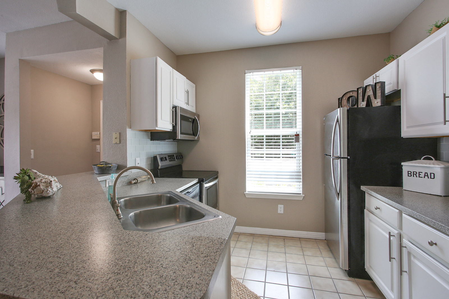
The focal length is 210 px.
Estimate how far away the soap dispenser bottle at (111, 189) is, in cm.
138.3
